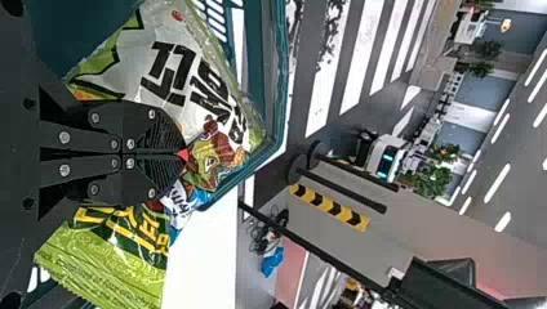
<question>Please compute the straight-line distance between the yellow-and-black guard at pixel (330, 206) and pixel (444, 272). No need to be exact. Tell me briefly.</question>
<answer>From the yellow-and-black guard at pixel (330, 206) to pixel (444, 272) it is 1.2 metres.</answer>
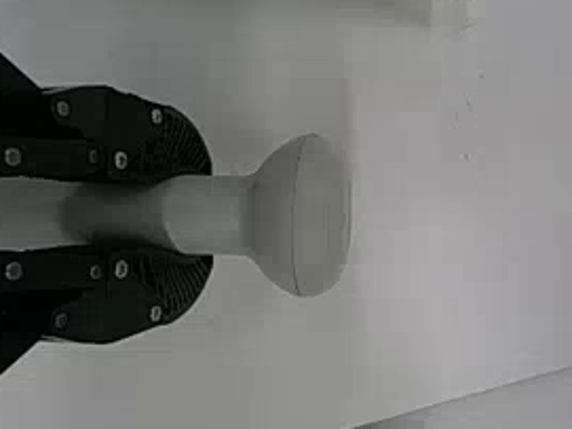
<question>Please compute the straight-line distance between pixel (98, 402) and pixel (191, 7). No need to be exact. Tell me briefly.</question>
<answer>From pixel (98, 402) to pixel (191, 7) it is 0.2 metres.</answer>
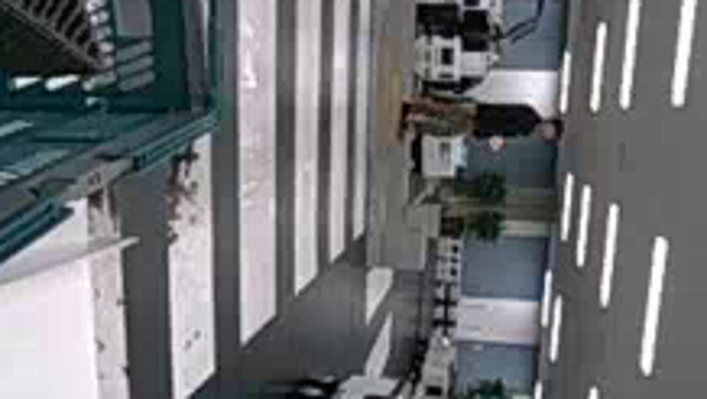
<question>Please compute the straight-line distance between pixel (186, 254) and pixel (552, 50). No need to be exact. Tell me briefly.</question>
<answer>From pixel (186, 254) to pixel (552, 50) it is 10.5 metres.</answer>
